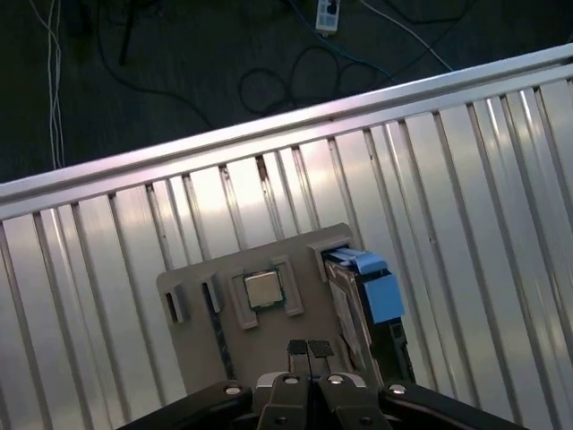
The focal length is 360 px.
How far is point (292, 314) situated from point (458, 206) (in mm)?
214

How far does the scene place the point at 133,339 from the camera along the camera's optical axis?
1.200 ft

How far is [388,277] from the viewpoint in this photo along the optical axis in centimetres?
21.8

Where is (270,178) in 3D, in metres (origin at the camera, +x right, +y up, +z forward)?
(-0.015, 0.044, 0.377)

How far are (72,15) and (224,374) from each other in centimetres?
136.7

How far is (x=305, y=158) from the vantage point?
0.378 metres

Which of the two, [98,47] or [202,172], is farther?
[98,47]

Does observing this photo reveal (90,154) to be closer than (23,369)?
No

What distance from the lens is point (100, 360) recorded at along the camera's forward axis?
36.3cm

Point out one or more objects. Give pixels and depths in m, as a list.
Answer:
- chip [264, 288]: 0.351 m

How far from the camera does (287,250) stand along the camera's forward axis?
0.366 meters

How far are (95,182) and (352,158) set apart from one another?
27.2 centimetres

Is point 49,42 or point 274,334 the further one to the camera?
point 49,42

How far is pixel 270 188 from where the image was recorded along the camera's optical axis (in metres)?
0.380

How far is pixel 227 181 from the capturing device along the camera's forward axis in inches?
15.00

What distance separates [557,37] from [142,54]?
148.0 cm

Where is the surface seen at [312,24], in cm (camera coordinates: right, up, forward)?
(9.8, 68.6, 123.6)

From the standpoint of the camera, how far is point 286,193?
37.8 centimetres
